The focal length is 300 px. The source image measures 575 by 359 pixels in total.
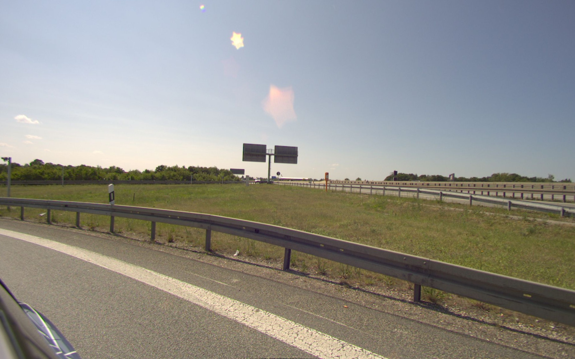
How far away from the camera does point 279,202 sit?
17.7m

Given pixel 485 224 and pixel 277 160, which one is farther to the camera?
pixel 277 160

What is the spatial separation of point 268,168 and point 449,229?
6599 cm

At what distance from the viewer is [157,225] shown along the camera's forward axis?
31.8 feet

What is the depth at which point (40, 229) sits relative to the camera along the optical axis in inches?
344

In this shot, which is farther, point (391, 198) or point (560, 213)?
point (391, 198)

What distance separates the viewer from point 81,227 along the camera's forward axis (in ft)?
30.3

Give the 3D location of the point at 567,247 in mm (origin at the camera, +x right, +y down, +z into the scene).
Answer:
(5433, 1286, 5706)

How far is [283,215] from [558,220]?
870 centimetres

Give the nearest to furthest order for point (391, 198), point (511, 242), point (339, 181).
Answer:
1. point (511, 242)
2. point (391, 198)
3. point (339, 181)

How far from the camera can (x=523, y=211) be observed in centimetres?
1143

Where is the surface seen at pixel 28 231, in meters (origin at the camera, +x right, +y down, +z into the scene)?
(-7.34, 1.47, 8.61)

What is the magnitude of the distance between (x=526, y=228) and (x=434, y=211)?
13.6 ft

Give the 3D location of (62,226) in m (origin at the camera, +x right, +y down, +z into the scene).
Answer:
(-6.96, 1.46, 9.42)

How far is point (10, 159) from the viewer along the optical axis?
15300 millimetres

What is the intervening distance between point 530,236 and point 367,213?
212 inches

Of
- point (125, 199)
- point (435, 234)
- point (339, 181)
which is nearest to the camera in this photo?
point (435, 234)

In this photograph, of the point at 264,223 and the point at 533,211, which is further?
the point at 533,211

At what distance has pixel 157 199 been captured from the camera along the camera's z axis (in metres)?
19.9

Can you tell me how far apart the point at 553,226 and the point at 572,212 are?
2557 mm

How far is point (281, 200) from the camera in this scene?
19.0 metres

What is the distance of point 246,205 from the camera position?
15.7 m

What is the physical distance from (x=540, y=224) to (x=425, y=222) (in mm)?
3023
